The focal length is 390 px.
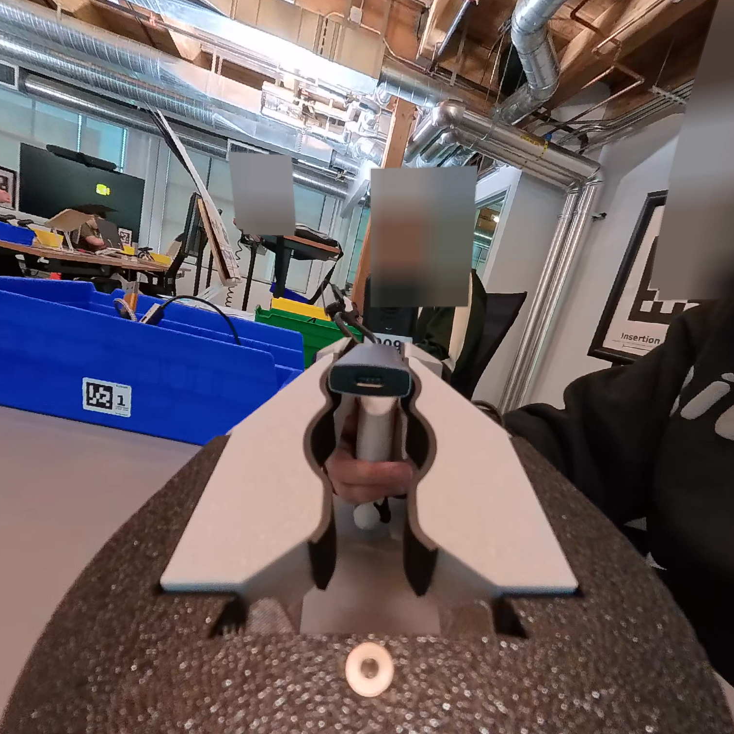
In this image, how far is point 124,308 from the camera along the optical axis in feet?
1.20

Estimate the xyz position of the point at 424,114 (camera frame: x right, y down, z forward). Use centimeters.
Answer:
(58.1, -242.8, 408.1)

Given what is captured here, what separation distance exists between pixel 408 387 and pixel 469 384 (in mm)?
1211

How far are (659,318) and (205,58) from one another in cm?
634.4

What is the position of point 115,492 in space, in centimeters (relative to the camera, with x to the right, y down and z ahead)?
(-17.2, 8.9, 26.4)

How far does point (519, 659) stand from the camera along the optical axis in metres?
0.05

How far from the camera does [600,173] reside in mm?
3660

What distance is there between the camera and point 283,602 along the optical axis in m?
0.07

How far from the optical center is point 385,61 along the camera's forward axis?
3402 millimetres

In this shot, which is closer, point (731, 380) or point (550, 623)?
point (550, 623)

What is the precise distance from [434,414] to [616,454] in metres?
0.37

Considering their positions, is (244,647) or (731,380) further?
(731,380)

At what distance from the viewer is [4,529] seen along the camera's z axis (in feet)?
0.68

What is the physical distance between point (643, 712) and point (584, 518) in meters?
0.03

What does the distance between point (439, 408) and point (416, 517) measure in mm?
38

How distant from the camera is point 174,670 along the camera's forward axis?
47mm

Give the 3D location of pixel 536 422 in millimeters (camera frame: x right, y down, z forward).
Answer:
(192, 66, 429)

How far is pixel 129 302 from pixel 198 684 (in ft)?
1.26

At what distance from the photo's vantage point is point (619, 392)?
406mm

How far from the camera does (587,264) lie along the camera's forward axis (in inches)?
147.01

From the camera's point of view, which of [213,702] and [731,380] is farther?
[731,380]
